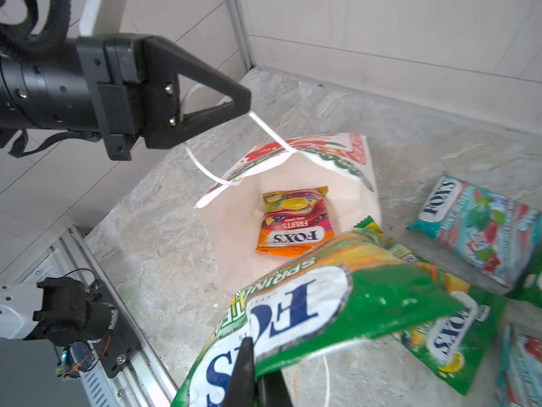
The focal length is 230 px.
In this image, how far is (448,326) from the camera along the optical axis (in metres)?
0.32

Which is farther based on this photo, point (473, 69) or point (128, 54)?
point (473, 69)

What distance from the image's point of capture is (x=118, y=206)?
606 millimetres

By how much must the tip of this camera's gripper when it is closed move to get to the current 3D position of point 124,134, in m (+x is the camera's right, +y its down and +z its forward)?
(-0.096, -0.102, 0.066)

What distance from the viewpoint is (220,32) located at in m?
0.71

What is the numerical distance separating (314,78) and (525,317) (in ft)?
2.13

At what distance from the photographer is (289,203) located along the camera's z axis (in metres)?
0.45

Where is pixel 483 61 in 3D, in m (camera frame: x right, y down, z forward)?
(0.376, -0.234, 0.454)

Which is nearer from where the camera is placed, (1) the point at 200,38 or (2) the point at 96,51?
(2) the point at 96,51

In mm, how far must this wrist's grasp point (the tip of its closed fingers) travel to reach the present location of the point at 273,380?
29

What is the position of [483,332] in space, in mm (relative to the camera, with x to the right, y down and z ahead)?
(286, 163, 318)

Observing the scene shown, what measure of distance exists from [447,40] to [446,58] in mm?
28

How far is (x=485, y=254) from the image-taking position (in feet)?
1.17

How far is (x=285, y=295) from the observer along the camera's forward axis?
0.09m

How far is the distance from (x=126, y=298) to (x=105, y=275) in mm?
95

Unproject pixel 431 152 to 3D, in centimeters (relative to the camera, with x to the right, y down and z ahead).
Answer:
(31.7, -9.3, 48.7)

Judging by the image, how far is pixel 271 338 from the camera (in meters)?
0.08

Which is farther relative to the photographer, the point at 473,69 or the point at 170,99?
the point at 473,69

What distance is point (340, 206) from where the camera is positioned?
466 mm

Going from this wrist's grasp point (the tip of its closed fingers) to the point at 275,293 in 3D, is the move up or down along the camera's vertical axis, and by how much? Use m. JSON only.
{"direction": "up", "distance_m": 0.019}

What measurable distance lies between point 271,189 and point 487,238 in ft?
1.19

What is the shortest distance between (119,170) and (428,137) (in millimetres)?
779

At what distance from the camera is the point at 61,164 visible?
20.96 inches

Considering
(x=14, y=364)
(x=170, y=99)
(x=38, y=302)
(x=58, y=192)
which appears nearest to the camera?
(x=170, y=99)

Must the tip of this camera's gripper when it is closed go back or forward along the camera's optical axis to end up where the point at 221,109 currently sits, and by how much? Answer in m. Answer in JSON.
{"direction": "forward", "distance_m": 0.097}

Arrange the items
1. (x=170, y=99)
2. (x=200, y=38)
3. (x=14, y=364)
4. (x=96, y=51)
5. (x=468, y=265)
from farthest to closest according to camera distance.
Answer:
(x=200, y=38) → (x=14, y=364) → (x=468, y=265) → (x=170, y=99) → (x=96, y=51)

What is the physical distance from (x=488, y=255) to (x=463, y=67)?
0.34 metres
